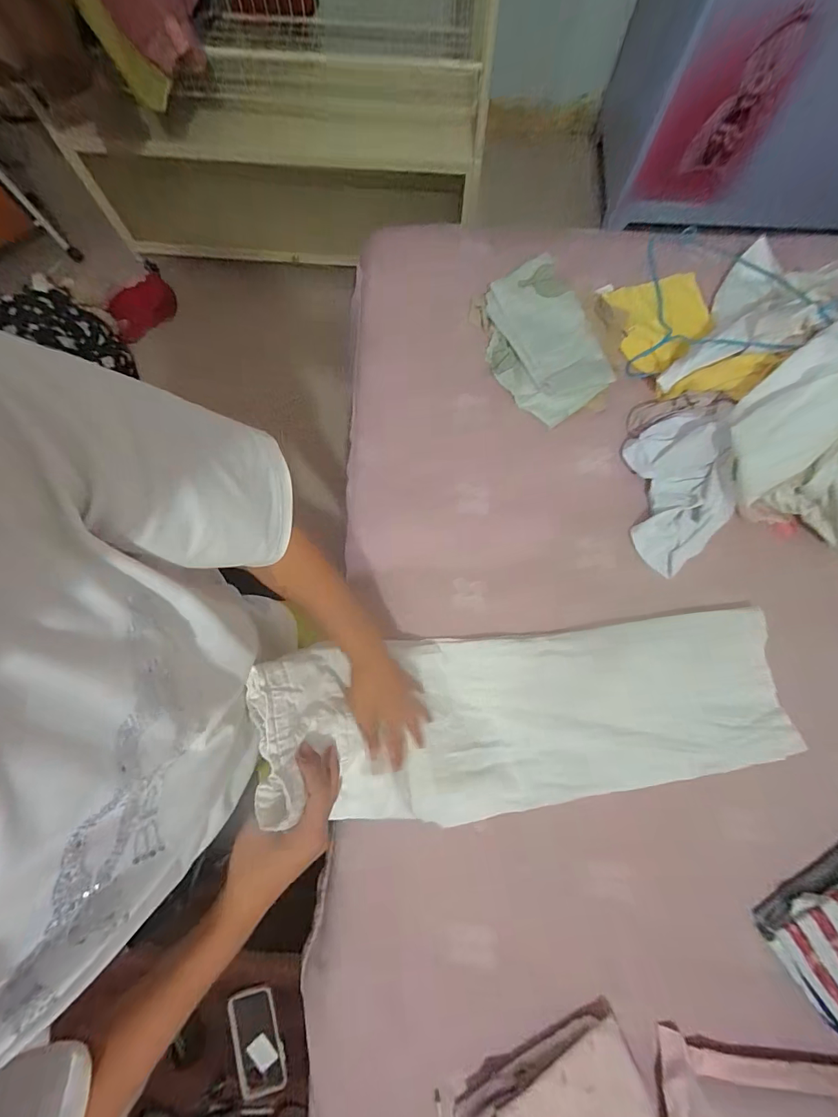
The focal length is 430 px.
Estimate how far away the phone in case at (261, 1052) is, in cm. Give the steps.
Opposite edges: (247, 988), (265, 1098)
Real size: about 18.9 cm
Apparent size = sqrt((265 - 247)^2 + (1098 - 988)^2) = 111 px
Depth = focal length * real size / apparent size = 430 * 18.9 / 111 = 73.2 cm
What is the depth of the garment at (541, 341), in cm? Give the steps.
Opposite edges: (501, 277), (579, 411)
Real size: about 28.6 cm
Apparent size = sqrt((579 - 501)^2 + (411 - 277)^2) = 155 px
Depth = focal length * real size / apparent size = 430 * 28.6 / 155 = 79.3 cm
